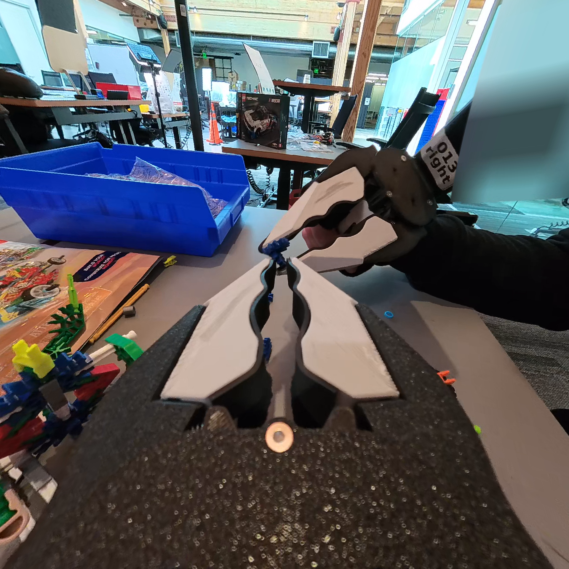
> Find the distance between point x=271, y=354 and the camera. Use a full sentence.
From the viewpoint of this photo, point x=271, y=354 is 9in away.
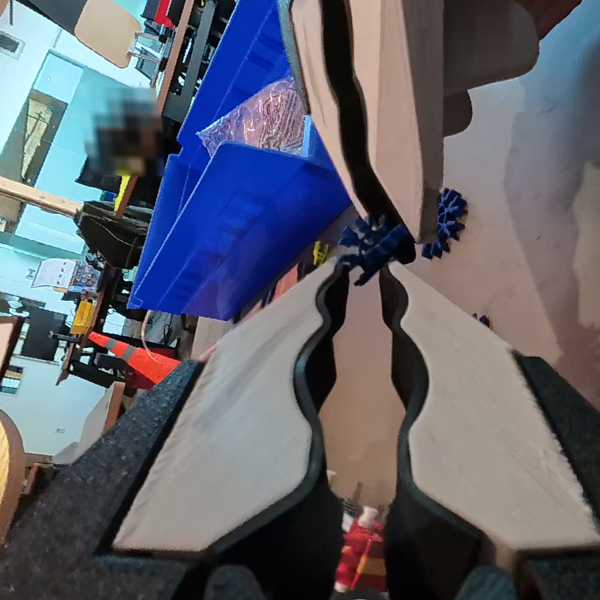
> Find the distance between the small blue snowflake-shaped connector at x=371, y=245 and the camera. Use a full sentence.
From the viewpoint of this photo, the small blue snowflake-shaped connector at x=371, y=245 is 5in away.
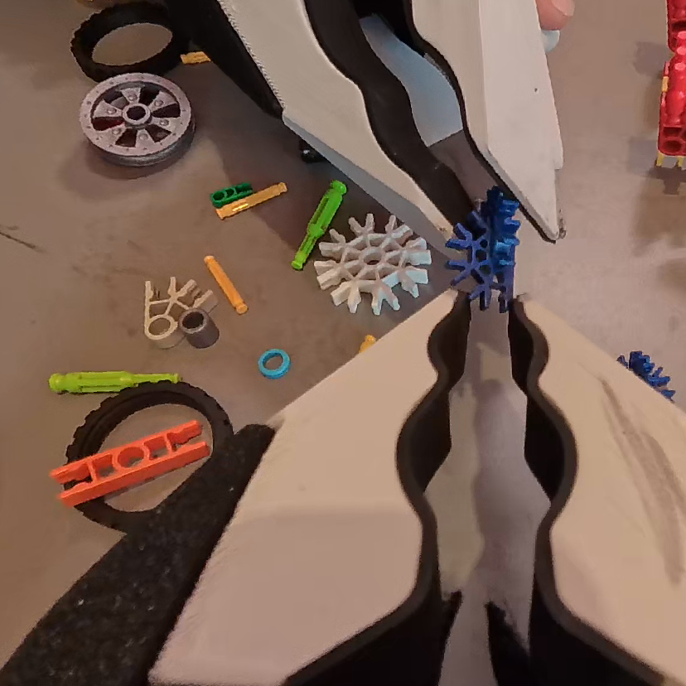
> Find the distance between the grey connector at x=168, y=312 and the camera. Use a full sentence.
From the viewpoint of this photo, the grey connector at x=168, y=312 is 9in away.
